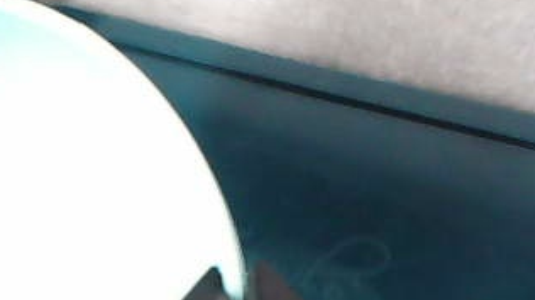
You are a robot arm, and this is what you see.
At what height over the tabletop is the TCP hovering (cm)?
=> I'd estimate 14.9 centimeters.
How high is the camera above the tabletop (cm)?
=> The camera is at 27.1 centimeters.
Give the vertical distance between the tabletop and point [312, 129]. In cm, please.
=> It's 0.0 centimeters up.
